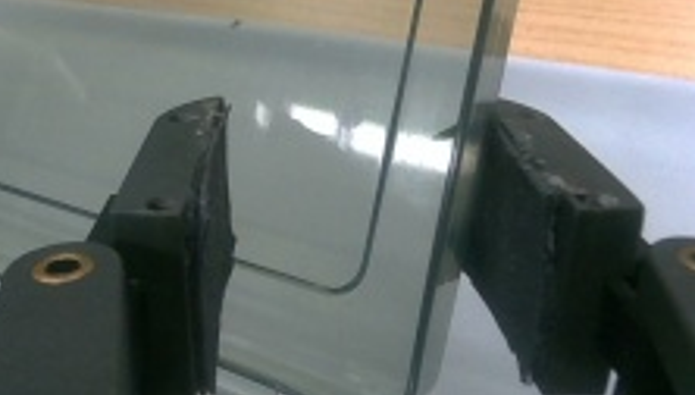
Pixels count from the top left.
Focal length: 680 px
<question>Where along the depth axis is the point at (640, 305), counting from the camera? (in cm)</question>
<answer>Looks like 7.1 cm.</answer>
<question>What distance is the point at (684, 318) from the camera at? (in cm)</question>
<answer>Depth: 6.4 cm.</answer>
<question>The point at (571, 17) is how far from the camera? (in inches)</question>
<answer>The depth is 8.0 in.</answer>
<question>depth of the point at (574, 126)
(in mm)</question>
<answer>Roughly 153 mm.</answer>
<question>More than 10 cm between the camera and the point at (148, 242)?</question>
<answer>No</answer>
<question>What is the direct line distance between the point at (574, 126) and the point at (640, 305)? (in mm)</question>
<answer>They're about 88 mm apart.</answer>
